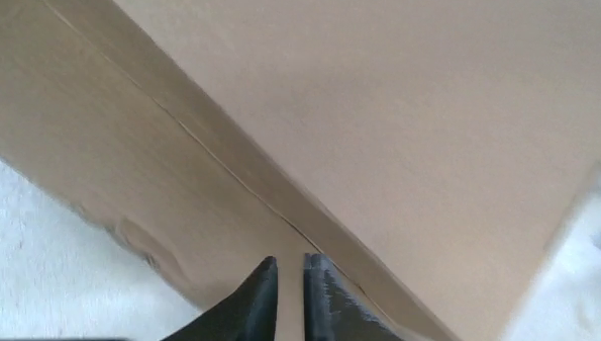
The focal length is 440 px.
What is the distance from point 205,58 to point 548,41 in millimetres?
158

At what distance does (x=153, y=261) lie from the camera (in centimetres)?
18.3

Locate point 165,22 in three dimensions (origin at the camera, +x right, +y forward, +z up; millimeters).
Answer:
(-40, 131, 43)

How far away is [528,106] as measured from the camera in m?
0.192

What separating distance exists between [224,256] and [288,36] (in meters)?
0.097

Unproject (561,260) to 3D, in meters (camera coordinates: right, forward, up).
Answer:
(0.184, 0.294, -0.063)

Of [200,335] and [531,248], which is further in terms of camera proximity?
[531,248]

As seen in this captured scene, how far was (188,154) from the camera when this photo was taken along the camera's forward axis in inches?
7.25

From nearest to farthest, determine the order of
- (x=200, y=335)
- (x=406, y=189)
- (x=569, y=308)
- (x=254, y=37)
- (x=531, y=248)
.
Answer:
(x=200, y=335), (x=254, y=37), (x=406, y=189), (x=531, y=248), (x=569, y=308)

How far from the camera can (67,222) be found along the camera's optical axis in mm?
177

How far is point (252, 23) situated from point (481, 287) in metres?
0.141

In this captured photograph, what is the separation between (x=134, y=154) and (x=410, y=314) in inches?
5.26

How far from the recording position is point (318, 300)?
10.0 centimetres

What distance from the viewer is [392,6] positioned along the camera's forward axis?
16.3 centimetres

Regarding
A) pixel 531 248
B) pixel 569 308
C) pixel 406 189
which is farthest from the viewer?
pixel 569 308

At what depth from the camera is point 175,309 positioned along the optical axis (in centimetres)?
19.4

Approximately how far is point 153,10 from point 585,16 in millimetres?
200

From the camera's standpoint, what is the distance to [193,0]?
135mm

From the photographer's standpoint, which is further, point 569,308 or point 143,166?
point 569,308

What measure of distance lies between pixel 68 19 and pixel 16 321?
11.7cm

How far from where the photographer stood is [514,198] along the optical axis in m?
0.189

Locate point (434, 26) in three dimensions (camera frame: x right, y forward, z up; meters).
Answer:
(0.053, 0.171, 0.056)

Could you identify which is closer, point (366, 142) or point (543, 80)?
point (366, 142)
